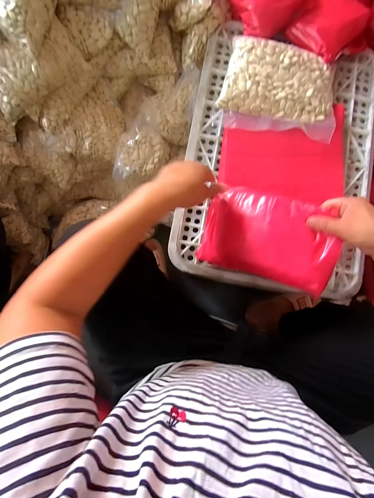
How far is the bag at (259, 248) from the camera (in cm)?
41.4
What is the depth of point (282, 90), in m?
0.478
